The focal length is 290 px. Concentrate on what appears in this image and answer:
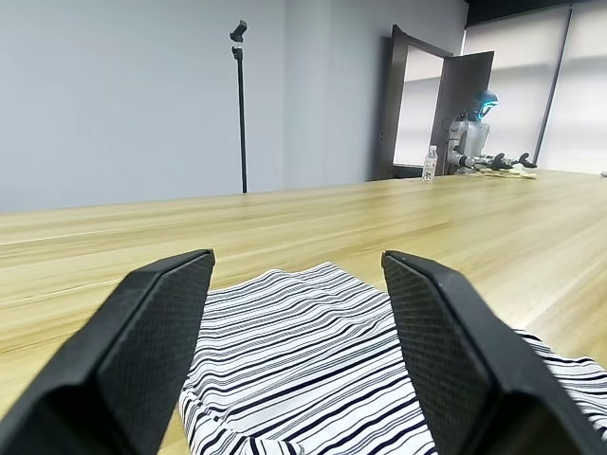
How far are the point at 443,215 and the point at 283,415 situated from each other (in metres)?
0.740

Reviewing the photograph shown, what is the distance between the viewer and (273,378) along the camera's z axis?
0.247 metres

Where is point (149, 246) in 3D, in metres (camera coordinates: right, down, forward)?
(-0.274, 0.004, 0.507)

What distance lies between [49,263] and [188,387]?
0.366 metres

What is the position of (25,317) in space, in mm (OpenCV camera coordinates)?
(-306, 79, 311)

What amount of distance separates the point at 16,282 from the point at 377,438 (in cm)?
47.5

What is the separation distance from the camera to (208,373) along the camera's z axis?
25.1 cm

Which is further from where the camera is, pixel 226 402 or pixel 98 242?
pixel 98 242

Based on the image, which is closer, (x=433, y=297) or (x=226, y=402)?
(x=433, y=297)

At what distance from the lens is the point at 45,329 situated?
295mm

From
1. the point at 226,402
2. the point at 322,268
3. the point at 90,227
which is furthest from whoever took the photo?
the point at 90,227

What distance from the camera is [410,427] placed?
213 mm

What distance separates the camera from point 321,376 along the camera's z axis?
0.823 ft

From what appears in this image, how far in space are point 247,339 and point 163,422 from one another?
0.749ft

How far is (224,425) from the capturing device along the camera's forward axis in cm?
20.7

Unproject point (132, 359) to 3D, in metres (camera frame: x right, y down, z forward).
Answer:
(-0.034, 0.023, 0.057)

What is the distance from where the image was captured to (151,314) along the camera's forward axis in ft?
0.205

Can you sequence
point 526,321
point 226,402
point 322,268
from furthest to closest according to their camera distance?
1. point 322,268
2. point 526,321
3. point 226,402

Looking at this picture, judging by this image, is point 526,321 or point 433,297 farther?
point 526,321

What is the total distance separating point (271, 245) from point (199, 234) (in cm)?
15.9

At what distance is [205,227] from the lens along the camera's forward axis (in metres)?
0.623

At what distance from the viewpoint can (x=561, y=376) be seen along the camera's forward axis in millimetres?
257

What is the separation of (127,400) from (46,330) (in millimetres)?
337
